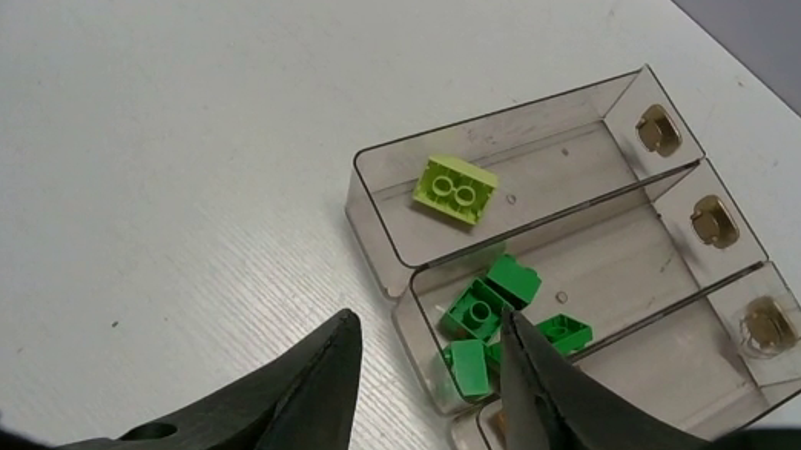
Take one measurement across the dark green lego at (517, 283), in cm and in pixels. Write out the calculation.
True size ≈ 3.1 cm
Endpoints: (495, 263), (533, 297)
Size in pixels = sqrt((533 - 495)^2 + (297 - 263)^2) = 51 px
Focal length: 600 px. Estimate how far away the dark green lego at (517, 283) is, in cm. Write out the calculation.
Depth = focal length * true size / size in pixels = 600 * 3.1 / 51 = 36.5 cm
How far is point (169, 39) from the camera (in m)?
0.406
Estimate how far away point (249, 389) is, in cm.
9.3
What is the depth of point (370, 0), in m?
0.462
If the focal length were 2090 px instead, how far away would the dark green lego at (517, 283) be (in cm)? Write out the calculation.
Depth = focal length * true size / size in pixels = 2090 * 3.1 / 51 = 127.0 cm
